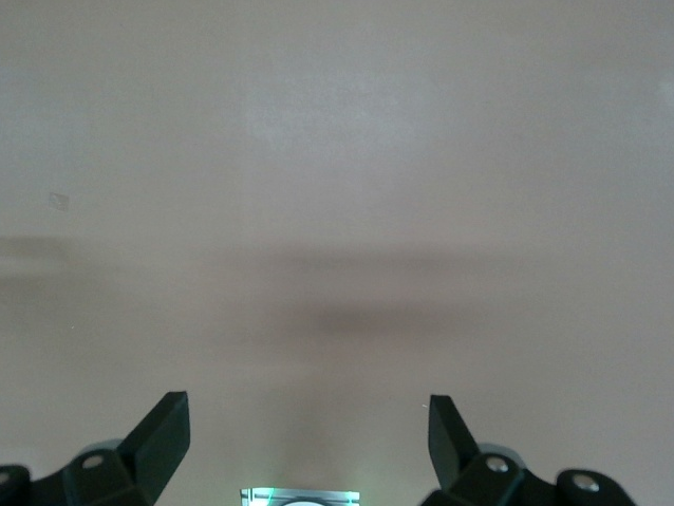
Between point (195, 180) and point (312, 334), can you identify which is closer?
point (195, 180)

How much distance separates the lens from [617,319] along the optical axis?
23.32 inches

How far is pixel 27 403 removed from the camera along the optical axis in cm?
66.6

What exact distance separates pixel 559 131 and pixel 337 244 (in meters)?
0.337

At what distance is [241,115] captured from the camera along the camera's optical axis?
558 mm

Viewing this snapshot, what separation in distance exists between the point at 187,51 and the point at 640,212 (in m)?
0.658

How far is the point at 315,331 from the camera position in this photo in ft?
2.026

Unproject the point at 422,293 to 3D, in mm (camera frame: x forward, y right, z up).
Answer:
(598, 124, -59)

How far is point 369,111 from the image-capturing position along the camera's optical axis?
54.9 centimetres

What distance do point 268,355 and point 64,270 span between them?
334mm

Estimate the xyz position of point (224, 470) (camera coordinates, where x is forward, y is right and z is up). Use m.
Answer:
(0.676, -0.187, -0.363)

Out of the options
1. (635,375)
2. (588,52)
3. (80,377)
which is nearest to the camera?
(588,52)

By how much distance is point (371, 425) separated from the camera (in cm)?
64.6

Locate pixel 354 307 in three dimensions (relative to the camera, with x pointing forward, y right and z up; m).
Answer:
(0.607, 0.026, -0.081)

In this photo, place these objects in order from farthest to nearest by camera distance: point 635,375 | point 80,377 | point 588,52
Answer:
1. point 80,377
2. point 635,375
3. point 588,52

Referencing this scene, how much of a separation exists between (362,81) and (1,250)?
59.0cm

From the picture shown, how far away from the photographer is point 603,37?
0.517m

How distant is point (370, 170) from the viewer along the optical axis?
565 mm

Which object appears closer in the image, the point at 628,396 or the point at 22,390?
the point at 628,396

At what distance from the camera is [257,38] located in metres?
0.537

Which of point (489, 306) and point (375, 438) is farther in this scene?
point (375, 438)

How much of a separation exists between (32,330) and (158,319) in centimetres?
20.8

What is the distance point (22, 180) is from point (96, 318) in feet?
0.746
